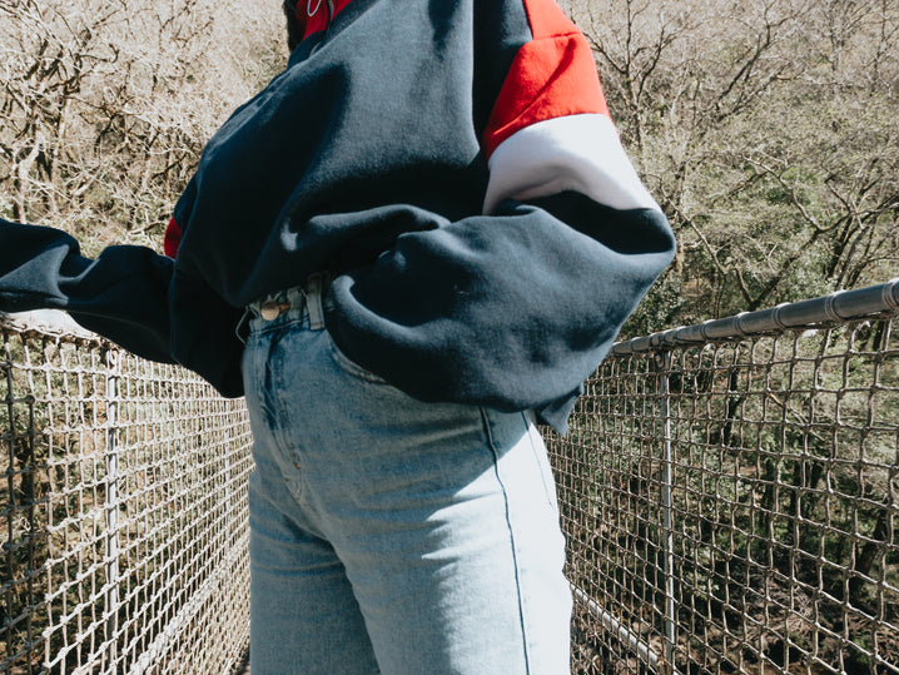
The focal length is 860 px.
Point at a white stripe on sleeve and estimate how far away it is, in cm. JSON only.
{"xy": [566, 164], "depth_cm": 88.9}
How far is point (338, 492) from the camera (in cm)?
94.2
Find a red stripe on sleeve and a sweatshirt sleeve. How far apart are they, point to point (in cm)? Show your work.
Red stripe on sleeve: at (546, 83), depth ≈ 92.5 cm
Sweatshirt sleeve: at (94, 291), depth ≈ 119.0 cm
Gap across the image ≈ 60.2 cm
Depth gap = 119.0 - 92.5 = 26.5 cm
Total distance = sqrt(gap across the image^2 + depth gap^2) = sqrt(60.2^2 + 26.5^2) = 65.8 cm
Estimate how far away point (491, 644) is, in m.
0.897
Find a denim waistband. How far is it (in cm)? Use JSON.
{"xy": [291, 307], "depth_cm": 99.4}
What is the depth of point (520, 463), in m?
0.950
